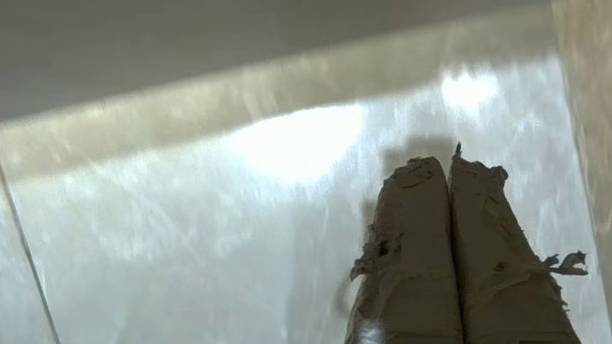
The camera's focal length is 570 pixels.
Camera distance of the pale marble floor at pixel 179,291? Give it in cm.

Around 58 cm.

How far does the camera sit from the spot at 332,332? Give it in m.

Around 0.57 m.

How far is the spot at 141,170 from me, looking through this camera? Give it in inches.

Around 23 in.

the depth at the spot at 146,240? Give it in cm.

Around 58 cm.

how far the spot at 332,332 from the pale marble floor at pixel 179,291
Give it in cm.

Around 16 cm.

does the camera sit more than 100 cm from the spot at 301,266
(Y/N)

N.

